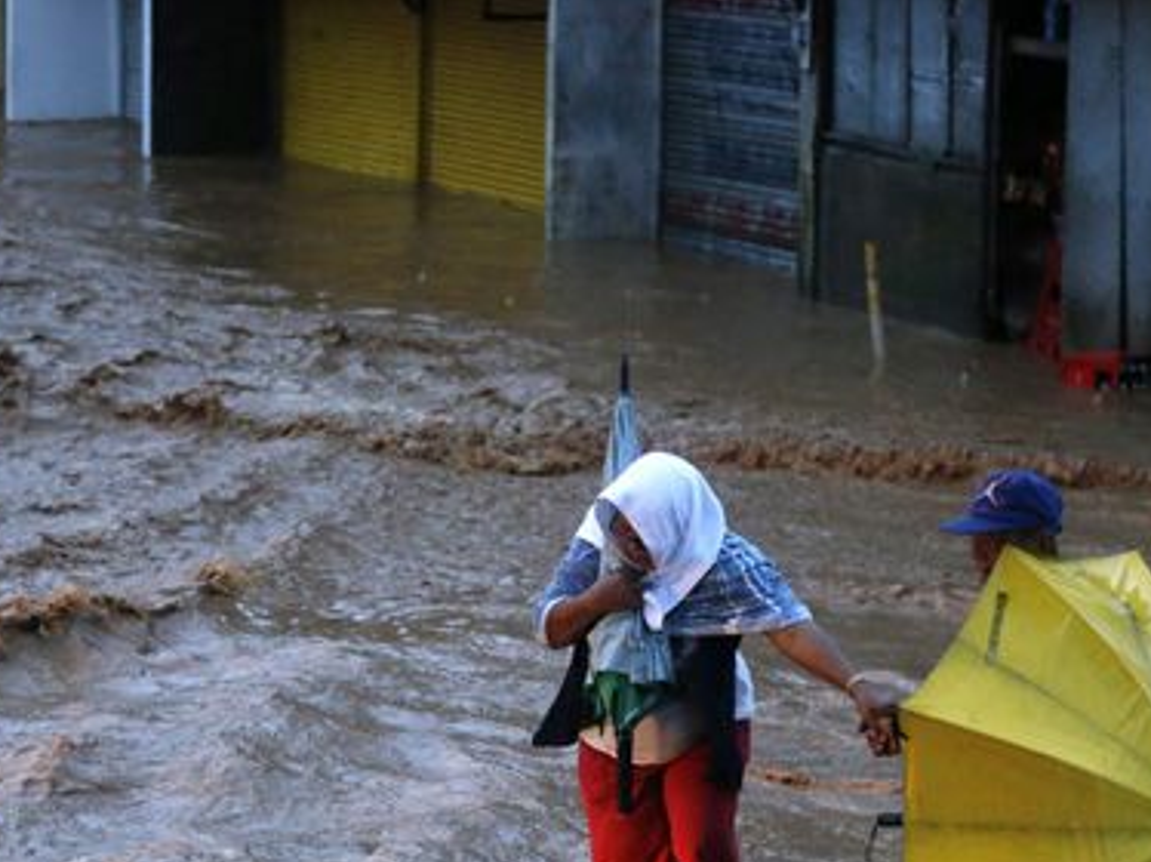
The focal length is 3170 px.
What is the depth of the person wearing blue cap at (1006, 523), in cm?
657.8
